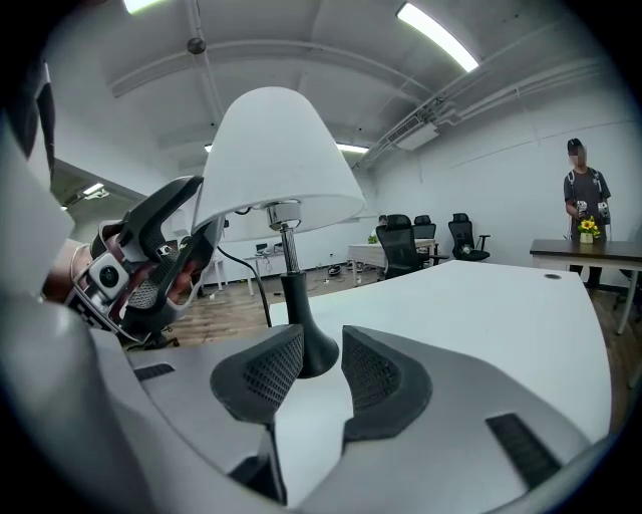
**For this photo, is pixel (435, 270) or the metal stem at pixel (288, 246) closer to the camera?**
the metal stem at pixel (288, 246)

